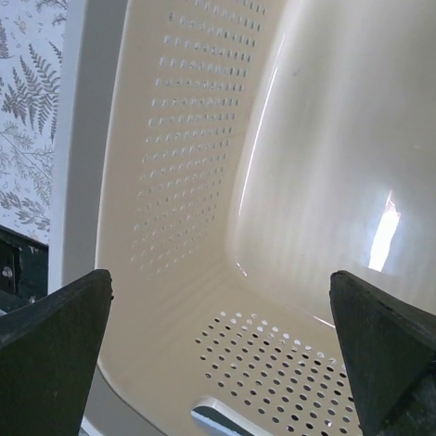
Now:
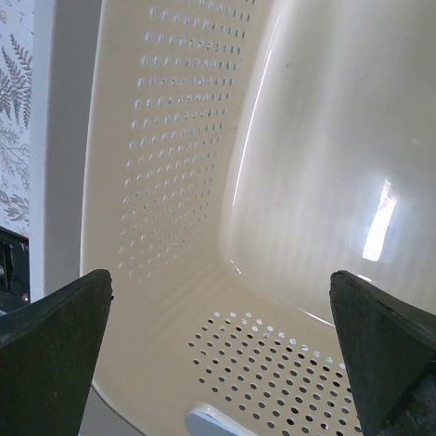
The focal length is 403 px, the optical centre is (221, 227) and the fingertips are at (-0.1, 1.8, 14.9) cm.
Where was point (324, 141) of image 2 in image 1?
[329, 147]
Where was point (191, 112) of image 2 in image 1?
[203, 114]
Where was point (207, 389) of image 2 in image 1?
[213, 384]
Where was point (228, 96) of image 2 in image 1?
[238, 101]
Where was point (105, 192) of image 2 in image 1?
[121, 188]
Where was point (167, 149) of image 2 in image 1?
[179, 149]
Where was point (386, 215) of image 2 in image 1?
[390, 220]
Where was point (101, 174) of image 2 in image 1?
[119, 168]
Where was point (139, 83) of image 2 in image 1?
[156, 82]
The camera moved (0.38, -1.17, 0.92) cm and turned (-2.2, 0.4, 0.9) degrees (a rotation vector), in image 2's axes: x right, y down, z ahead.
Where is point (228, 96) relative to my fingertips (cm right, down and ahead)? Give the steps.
Same point in image 1: (238, 101)
Lens distortion: small
With the camera's turn undone = (238, 101) rotated by (2.2, -0.4, -0.9) degrees = (233, 84)
Disparity in y = 84 − 96 = -12 px
Pixels from centre = 84 − 227 = -143 px
Depth = (focal length × move down − pixels from centre × move ahead) / disparity = (403 × (-1.17) − (-143) × 0.92) / (-12) = (-471.51 − (-131.56)) / (-12) = -339.95 / (-12) = 28.3 cm
Right of the camera = (x − centre x) × depth / focal length = (228 − 221) × 28.3 / 403 = 0.5 cm
Down from the camera = (y − centre y) × depth / focal length = (96 − 227) × 28.3 / 403 = -9.2 cm
From the fingertips = (right, down, depth) − fingertips = (0.5, -9.2, 28.3) − (-0.1, 1.8, 14.9) = (0.6, -11.0, 13.4) cm
Between the fingers? no
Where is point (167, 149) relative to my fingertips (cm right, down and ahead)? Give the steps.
Same point in image 1: (179, 149)
Lens distortion: small
With the camera's turn undone = (179, 149) rotated by (2.2, -0.4, -0.9) degrees = (174, 133)
Disparity in y = 133 − 149 = -16 px
Pixels from centre = 133 − 227 = -94 px
Depth = (focal length × move down − pixels from centre × move ahead) / disparity = (403 × (-1.17) − (-94) × 0.92) / (-16) = (-471.51 − (-86.48)) / (-16) = -385.03 / (-16) = 24.1 cm
Right of the camera = (x − centre x) × depth / focal length = (167 − 221) × 24.1 / 403 = -3.2 cm
Down from the camera = (y − centre y) × depth / focal length = (149 − 227) × 24.1 / 403 = -4.7 cm
From the fingertips = (right, down, depth) − fingertips = (-3.2, -4.7, 24.1) − (-0.1, 1.8, 14.9) = (-3.1, -6.5, 9.2) cm
Between the fingers? no
